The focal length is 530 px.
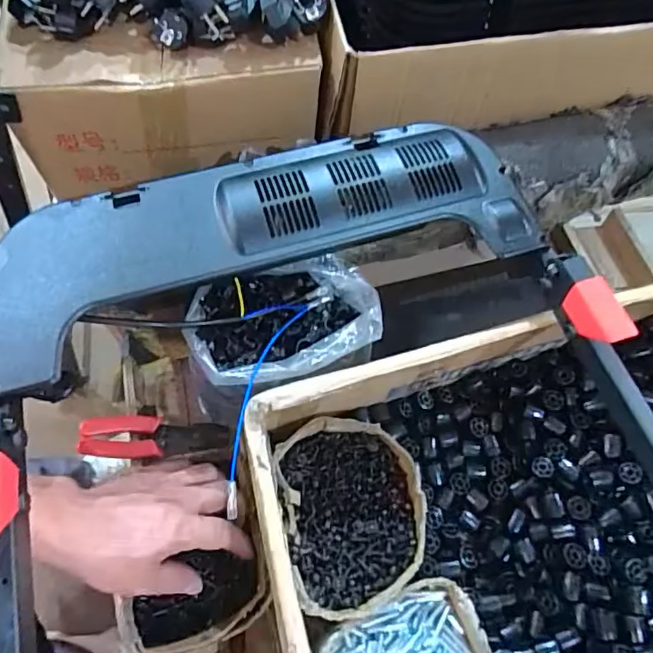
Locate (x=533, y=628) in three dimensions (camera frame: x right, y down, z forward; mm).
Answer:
(194, 277, 561)

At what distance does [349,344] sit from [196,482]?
0.195 meters

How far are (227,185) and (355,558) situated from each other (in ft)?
1.220

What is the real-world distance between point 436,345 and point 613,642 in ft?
0.974

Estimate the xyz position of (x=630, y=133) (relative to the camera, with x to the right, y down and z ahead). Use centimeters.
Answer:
(35.3, -22.7, 59.8)

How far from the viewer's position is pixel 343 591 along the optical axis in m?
0.522

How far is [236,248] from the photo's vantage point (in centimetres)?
46.1

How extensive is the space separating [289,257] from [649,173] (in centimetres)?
45.5

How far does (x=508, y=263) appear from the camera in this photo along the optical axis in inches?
31.72

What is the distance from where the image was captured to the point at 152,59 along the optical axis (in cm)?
52.5

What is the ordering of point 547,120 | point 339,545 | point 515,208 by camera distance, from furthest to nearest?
point 547,120 → point 339,545 → point 515,208

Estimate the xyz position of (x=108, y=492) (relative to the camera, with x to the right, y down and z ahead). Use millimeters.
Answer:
(-192, 140, 483)

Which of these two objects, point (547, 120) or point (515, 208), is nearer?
point (515, 208)

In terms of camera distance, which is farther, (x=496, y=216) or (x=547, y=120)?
(x=547, y=120)

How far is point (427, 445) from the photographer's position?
0.607 meters

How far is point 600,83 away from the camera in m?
0.573

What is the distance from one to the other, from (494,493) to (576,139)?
1.299 ft

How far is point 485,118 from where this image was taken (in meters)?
0.584

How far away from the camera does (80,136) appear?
1.808ft

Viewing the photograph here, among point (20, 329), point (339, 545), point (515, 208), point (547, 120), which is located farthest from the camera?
point (547, 120)

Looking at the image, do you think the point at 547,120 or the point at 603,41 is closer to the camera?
the point at 603,41

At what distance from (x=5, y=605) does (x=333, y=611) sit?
264mm

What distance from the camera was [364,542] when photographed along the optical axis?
21.75 inches
